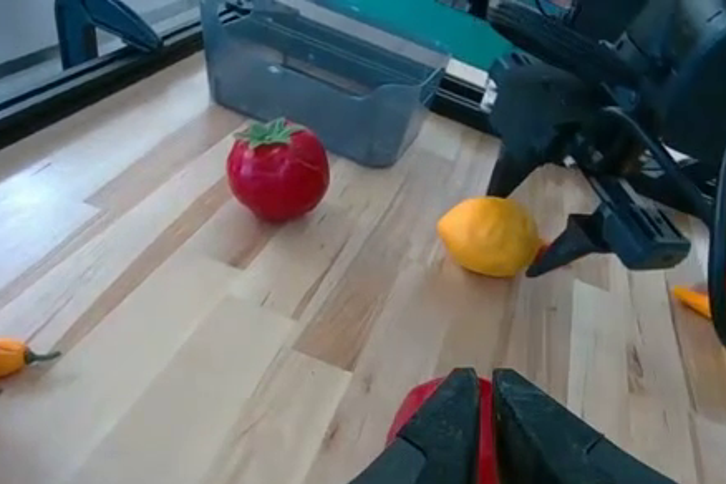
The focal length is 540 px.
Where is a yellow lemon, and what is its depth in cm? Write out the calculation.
Pixel: (486, 229)
Endpoints: (440, 237), (537, 237)
Size in the image = 537 − 440 = 97 px
Physical size ≈ 7.1 cm
Depth = focal length × physical size ÷ size in the image = 540 × 7.1 ÷ 97 = 39.5 cm
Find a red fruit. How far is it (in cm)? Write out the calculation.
Pixel: (275, 163)
Endpoints: (230, 179), (328, 161)
Size in the image = √((328 − 230)² + (179 − 161)²) = 100 px
Physical size ≈ 6.5 cm
Depth = focal length × physical size ÷ size in the image = 540 × 6.5 ÷ 100 = 35.1 cm
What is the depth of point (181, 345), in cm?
28.8
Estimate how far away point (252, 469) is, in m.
0.253
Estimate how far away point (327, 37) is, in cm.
57.9
